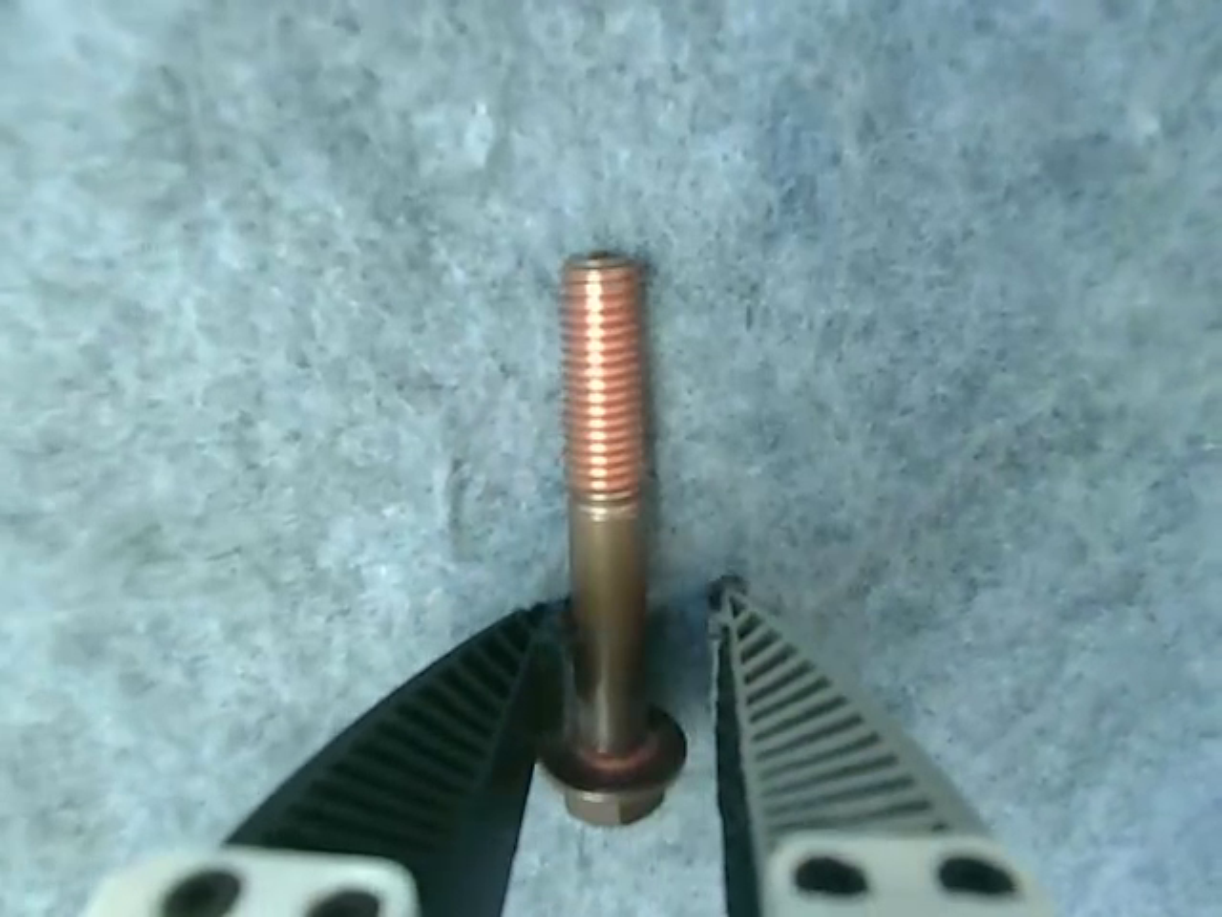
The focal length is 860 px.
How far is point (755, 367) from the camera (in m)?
0.11
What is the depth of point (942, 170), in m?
0.10
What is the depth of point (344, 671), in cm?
11.8
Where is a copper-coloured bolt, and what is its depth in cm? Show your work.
Location: (617, 759)
Opposite edges: (612, 823), (633, 261)
Size in the image = sqrt((633 - 612)**2 + (823 - 261)**2) = 562 px
True size ~ 7.2 cm
Distance from the camera = focal length * true size / size in the image = 860 * 7.2 / 562 = 11.0 cm
